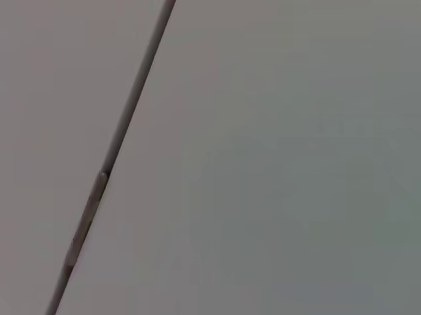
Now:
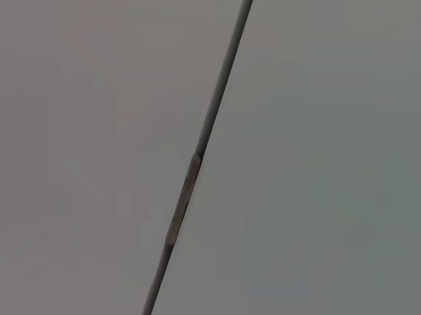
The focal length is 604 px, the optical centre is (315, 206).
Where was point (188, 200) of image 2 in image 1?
[91, 219]
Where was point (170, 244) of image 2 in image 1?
[70, 265]
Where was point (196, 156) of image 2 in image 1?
[102, 173]
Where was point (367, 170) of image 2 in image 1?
[281, 198]
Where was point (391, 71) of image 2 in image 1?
[309, 98]
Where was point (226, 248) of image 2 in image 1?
[130, 272]
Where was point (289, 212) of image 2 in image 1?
[198, 238]
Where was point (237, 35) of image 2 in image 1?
[152, 49]
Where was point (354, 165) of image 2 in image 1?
[267, 192]
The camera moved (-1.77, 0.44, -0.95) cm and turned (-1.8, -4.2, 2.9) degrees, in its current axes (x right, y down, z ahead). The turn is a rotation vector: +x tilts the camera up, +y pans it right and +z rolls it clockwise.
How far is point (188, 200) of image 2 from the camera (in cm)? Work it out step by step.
Same point in image 1: (91, 219)
Lens distortion: small
With the camera's turn undone = (91, 219) rotated by (1.8, 4.2, -2.9) degrees = (141, 210)
Shift in x = 141 − 188 = -47 px
Pixels from centre = 141 − 315 = -174 px
Depth = (focal length × move right − pixels from centre × move ahead) ÷ shift = (604 × (-1.77) − (-174) × (-0.95)) ÷ (-47) = (-1069.08 − 165.3) ÷ (-47) = -1234.38 ÷ (-47) = 26.3 cm
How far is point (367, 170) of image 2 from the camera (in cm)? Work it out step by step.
Same point in image 1: (281, 198)
Lens distortion: small
With the camera's turn undone = (281, 198) rotated by (1.8, 4.2, -2.9) degrees = (324, 180)
Shift in x = 324 − 367 = -43 px
Pixels from centre = 324 − 315 = 9 px
Depth = (focal length × move right − pixels from centre × move ahead) ÷ shift = (604 × (-1.77) − 9 × (-0.95)) ÷ (-43) = (-1069.08 − (-8.55)) ÷ (-43) = -1060.53 ÷ (-43) = 24.7 cm
